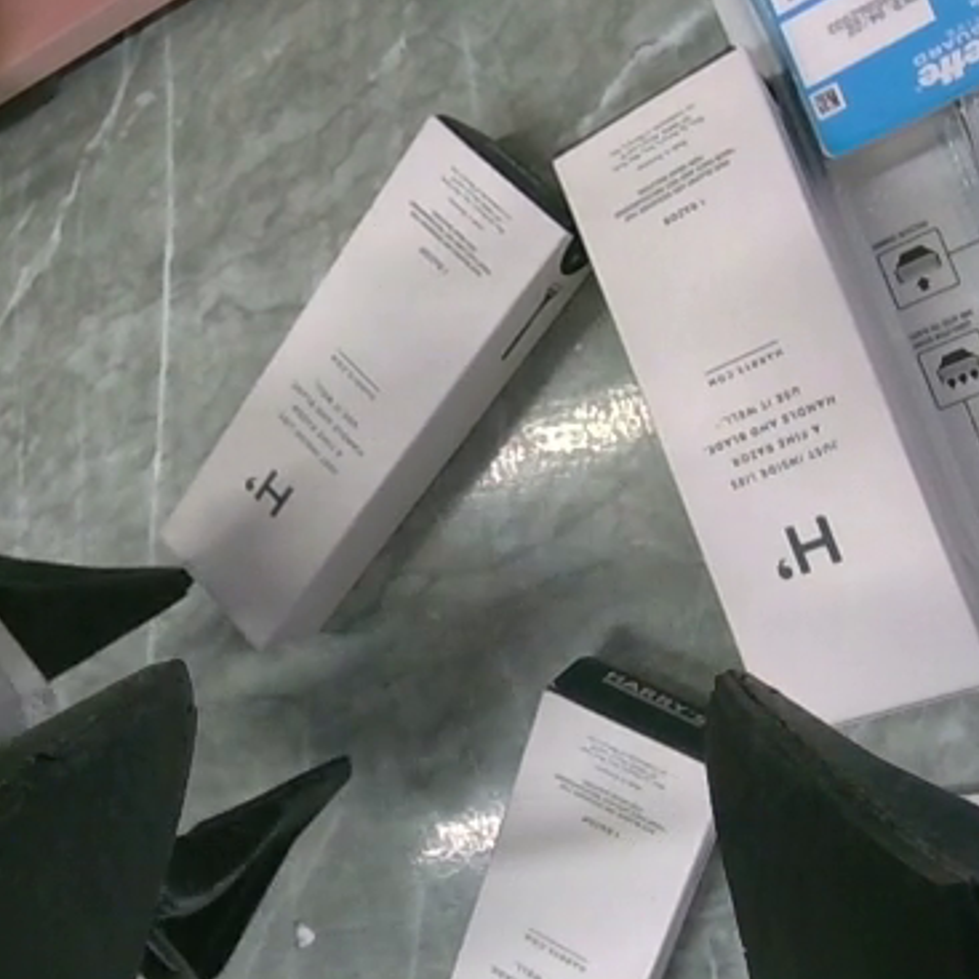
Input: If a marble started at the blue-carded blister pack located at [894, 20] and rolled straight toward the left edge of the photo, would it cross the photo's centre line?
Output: yes
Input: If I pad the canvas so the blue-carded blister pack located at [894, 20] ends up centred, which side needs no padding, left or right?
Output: left
